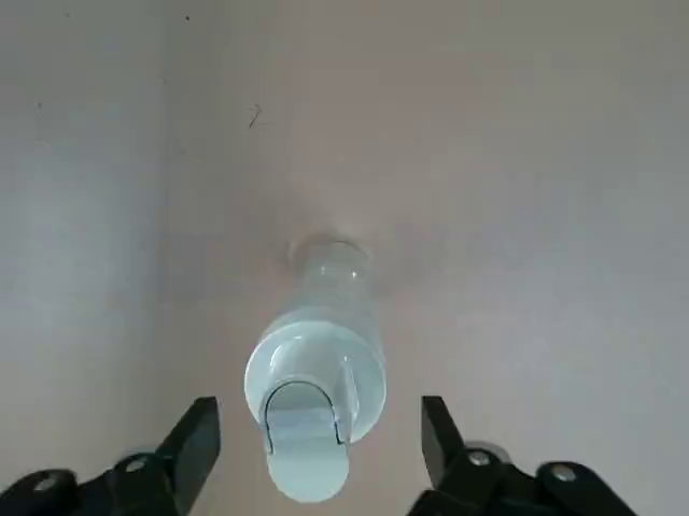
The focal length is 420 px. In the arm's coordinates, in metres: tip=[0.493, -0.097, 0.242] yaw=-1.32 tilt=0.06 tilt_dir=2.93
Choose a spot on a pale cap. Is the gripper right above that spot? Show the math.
Pale cap: pixel (310, 425)
Spot straight below the gripper: (323, 405)
Offset right in the picture ≈ -0.003 m
Offset up in the picture ≈ 0.002 m
Picture right, in the arm's axes = (cos(yaw), sin(yaw)) = (cos(-1.32), sin(-1.32)) = (0.248, -0.969)
Picture up, in the arm's axes = (-sin(yaw), cos(yaw)) = (0.969, 0.248)
Move = offset right · picture right + offset up · picture up = -0.003 · (0.248, -0.969) + 0.002 · (0.969, 0.248) = (0.001, 0.003) m
Goal = tip + move = (0.493, -0.097) + (0.001, 0.003) = (0.494, -0.094) m
Length of the move = √(0.001² + 0.003²) = 0.003 m
Lined up (within 0.02 m)? 0.003 < 0.02, so yes
